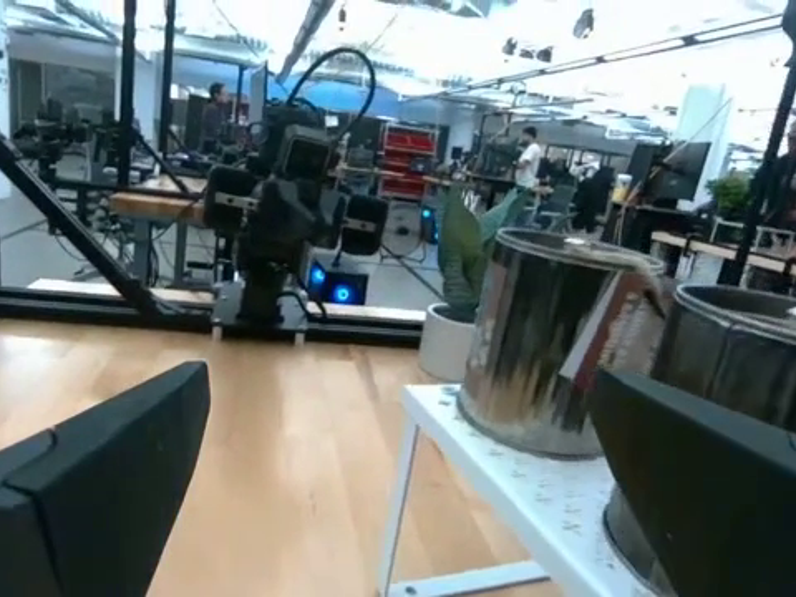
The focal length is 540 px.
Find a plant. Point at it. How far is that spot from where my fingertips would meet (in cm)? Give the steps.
Where the fingertips would meet: at (408, 387), depth: about 10.9 cm
Plant: at (728, 189), depth: about 338.0 cm
Ahead = object depth - fingertip depth = 338.0 - 10.9 = 327.1 cm
Right of the fingertips: about 235.4 cm
Down from the fingertips: about -68.6 cm
Total distance = sqrt(ahead^2 + right^2 + down^2) = sqrt(327.1^2 + 235.4^2 + (-68.6)^2) = 408.8 cm
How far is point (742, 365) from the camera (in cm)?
14.6
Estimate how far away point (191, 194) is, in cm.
199.6
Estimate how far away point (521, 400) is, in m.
0.238
